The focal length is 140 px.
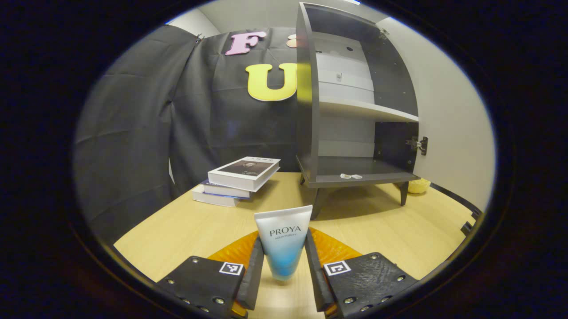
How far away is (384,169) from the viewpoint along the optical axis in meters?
0.378

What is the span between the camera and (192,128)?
0.712 m

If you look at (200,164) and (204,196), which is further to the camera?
(200,164)

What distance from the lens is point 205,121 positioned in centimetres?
72.2

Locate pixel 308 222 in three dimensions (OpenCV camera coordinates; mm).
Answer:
(24, 65, 120)

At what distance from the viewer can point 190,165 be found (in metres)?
0.745

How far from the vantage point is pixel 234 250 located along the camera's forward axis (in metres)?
0.088

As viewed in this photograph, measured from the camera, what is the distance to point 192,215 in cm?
33.7

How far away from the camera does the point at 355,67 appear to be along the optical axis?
49.8 centimetres

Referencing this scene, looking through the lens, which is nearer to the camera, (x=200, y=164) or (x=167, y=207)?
(x=167, y=207)

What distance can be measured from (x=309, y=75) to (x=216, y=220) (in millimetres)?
496

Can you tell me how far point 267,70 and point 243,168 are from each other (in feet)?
2.300

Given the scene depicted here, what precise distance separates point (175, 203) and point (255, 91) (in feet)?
2.456

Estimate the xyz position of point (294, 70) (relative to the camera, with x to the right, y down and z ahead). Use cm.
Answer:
(7.2, -62.6, 68.4)

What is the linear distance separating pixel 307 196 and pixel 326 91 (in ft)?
1.688

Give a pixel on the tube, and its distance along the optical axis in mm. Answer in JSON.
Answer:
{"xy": [284, 241], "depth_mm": 107}

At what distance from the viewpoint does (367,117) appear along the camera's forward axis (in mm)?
434

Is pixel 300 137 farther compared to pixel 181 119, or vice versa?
pixel 181 119
